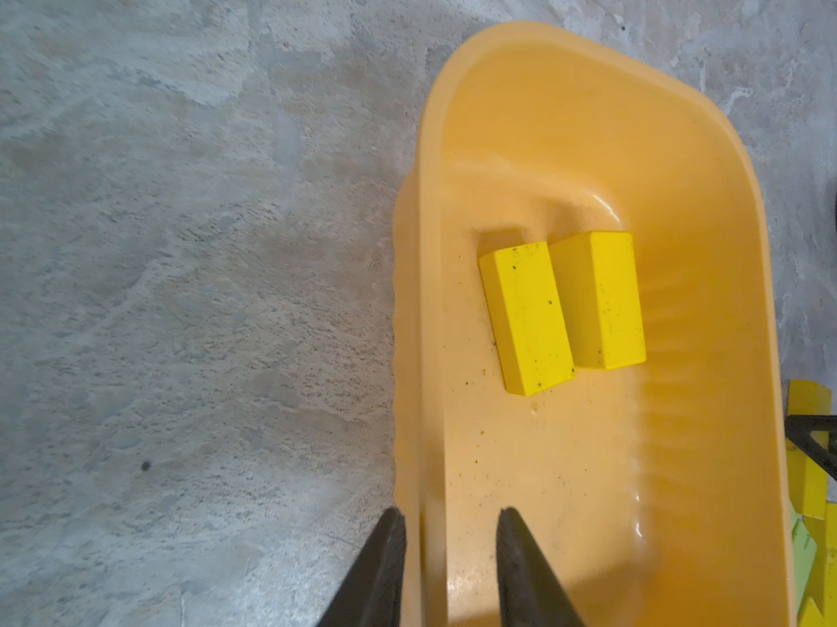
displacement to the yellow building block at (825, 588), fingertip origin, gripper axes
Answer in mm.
Right: 246 mm / down: 176 mm / forward: 78 mm
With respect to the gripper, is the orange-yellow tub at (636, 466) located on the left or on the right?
Right
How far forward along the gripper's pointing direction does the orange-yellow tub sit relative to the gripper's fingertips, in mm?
81 mm
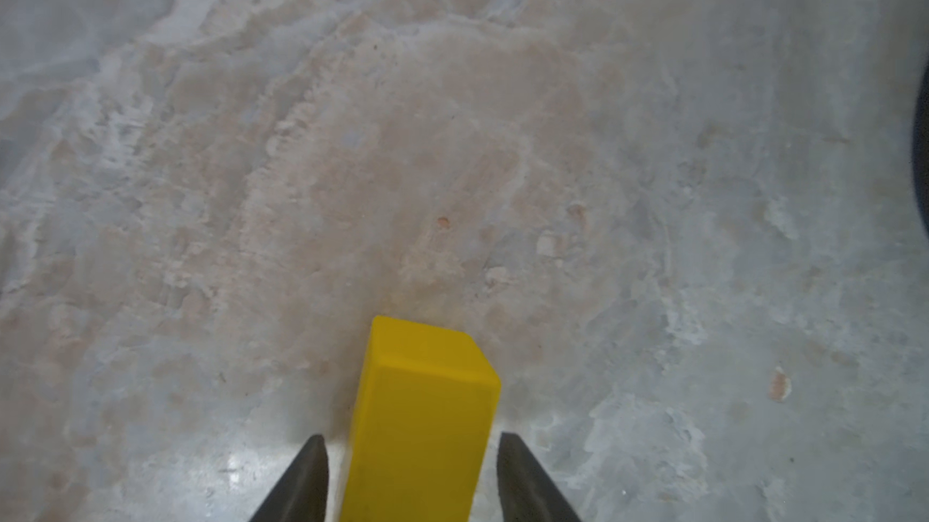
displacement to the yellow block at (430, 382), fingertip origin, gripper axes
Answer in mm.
Right: 2 mm / up: 28 mm / back: 7 mm
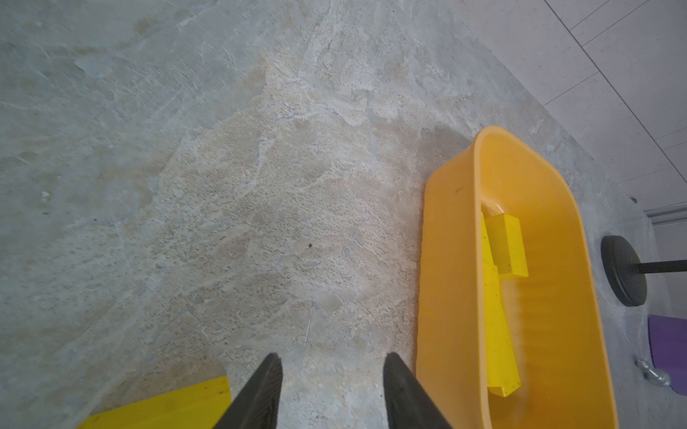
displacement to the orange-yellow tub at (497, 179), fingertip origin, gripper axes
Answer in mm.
Right: 174 mm / up: 12 mm / forward: 186 mm
